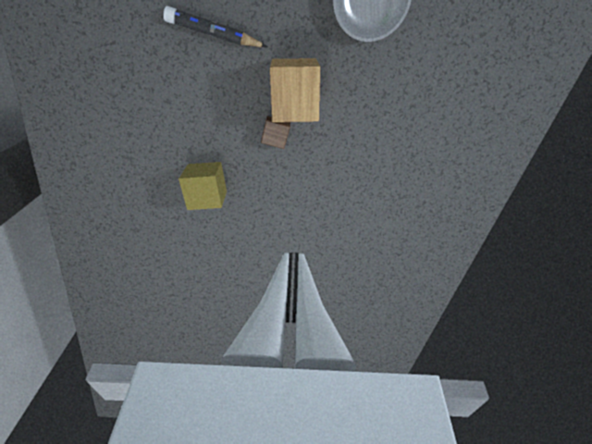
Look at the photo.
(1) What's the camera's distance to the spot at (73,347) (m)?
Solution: 1.869 meters
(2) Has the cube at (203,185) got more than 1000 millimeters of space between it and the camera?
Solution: Nope
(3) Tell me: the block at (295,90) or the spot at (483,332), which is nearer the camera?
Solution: The block at (295,90)
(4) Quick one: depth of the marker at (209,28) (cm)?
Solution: 38.1 centimeters
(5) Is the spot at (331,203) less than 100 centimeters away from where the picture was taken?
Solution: Yep
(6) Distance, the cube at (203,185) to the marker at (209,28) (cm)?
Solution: 18.2 centimeters
